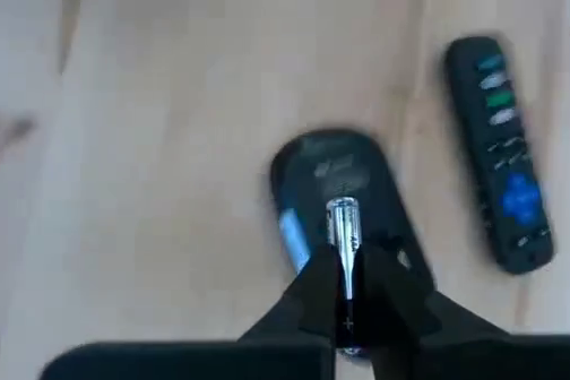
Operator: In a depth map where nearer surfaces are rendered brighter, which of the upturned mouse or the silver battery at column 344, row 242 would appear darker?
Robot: the upturned mouse
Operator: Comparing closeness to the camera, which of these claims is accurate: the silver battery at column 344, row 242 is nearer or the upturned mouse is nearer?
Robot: the silver battery is nearer
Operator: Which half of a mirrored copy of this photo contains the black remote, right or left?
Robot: left
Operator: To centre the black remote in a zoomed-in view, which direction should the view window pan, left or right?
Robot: right
